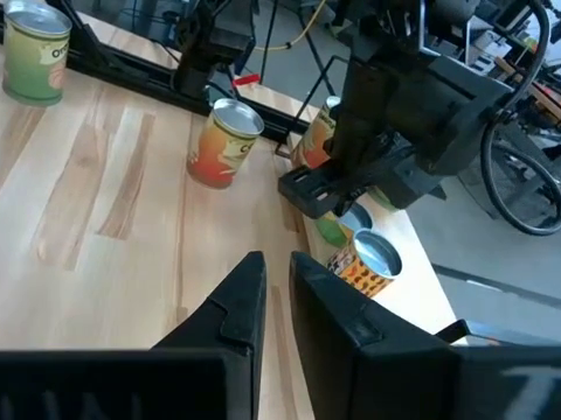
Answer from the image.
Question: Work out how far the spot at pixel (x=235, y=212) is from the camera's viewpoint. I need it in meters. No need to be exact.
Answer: About 0.49 meters.

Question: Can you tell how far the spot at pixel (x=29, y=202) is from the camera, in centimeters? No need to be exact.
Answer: 36 centimeters.

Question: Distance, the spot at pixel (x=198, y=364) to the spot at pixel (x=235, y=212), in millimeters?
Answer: Estimated: 463 millimeters.

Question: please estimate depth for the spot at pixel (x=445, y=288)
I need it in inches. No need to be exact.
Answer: About 83 inches.

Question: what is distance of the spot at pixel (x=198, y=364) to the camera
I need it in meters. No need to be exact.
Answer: Depth: 0.03 meters.

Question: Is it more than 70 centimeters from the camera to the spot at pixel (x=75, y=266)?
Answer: no

